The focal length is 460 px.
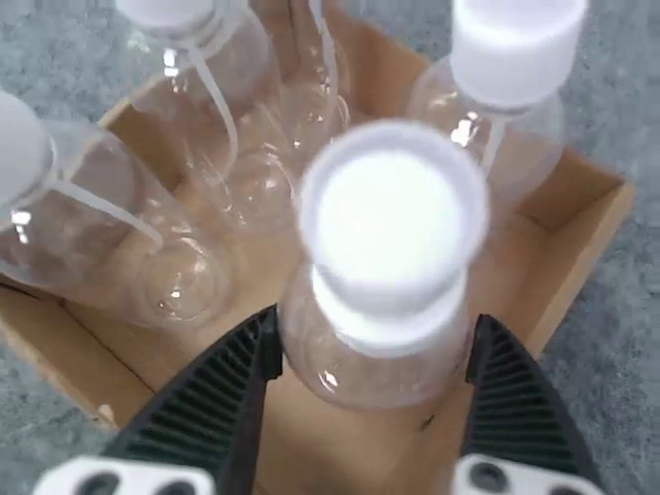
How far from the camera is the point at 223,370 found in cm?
10.5

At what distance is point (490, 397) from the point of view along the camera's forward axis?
10.0cm

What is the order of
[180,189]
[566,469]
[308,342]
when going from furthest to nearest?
[180,189], [308,342], [566,469]

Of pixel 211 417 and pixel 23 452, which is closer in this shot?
pixel 211 417

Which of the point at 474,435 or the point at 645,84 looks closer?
the point at 474,435

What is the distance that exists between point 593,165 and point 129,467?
17.0cm

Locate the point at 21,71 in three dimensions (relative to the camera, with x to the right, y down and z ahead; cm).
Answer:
(-17.1, -9.5, 24.9)

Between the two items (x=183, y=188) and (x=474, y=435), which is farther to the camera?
(x=183, y=188)

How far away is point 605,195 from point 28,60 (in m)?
0.29

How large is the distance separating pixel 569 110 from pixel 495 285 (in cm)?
10.6

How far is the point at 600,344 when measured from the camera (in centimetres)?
19.3

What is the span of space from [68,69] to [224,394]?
0.23 m

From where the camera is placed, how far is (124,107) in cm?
18.4

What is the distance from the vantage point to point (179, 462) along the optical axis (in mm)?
81

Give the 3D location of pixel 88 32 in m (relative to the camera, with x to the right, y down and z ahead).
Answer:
(-0.139, -0.119, 0.257)

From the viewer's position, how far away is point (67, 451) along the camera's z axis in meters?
0.18

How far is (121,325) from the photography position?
7.72 inches

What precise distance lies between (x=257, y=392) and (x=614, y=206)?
12.9cm

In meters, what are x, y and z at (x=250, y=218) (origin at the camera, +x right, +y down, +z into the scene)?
(-0.043, -0.014, 0.219)

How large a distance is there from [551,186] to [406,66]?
3.06 inches

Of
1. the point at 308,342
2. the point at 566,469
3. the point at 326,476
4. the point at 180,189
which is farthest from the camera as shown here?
the point at 180,189

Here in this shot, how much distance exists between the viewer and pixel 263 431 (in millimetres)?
180

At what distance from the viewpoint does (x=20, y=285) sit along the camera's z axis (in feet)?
0.57
